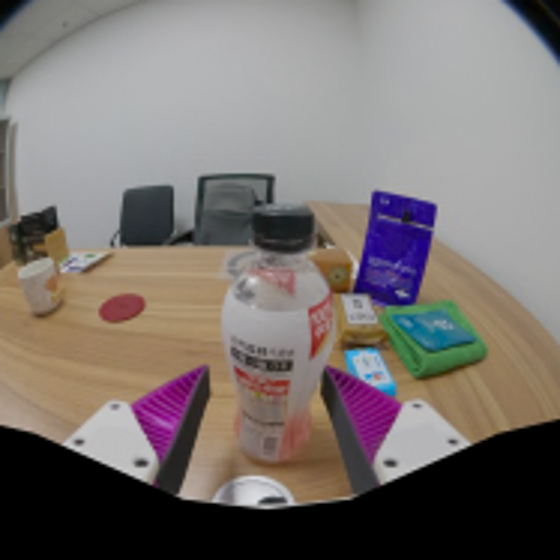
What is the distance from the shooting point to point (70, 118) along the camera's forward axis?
125.1 cm

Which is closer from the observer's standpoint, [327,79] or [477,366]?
[477,366]

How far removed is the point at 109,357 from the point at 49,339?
0.14 meters

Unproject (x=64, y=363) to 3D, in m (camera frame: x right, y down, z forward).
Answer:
(-0.302, 0.123, 0.258)

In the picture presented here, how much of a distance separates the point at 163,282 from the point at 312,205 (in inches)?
39.98

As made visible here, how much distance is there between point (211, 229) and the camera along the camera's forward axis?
1.23 meters

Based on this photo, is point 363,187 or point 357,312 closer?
point 357,312

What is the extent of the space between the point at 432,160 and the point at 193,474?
3.956 ft

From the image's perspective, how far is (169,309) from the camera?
0.41 meters

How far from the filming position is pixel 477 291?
49.1cm

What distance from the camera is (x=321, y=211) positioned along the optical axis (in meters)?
1.20

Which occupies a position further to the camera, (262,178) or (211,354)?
(262,178)

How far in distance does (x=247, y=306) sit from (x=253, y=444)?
128mm

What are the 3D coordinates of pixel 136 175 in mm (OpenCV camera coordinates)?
(-1014, -742, 1550)

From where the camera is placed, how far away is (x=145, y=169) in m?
1.54

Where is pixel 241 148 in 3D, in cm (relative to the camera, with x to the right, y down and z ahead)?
(-24.6, -85.5, 153.9)

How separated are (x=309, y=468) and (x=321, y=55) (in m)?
2.03

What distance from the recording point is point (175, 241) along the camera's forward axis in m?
1.22

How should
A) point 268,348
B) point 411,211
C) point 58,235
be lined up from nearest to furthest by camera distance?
point 268,348
point 411,211
point 58,235

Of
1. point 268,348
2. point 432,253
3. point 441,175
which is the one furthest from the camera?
point 441,175

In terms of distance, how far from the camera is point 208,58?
1.23 meters

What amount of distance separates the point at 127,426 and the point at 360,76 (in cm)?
203.5

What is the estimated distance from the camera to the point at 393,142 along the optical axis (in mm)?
1173
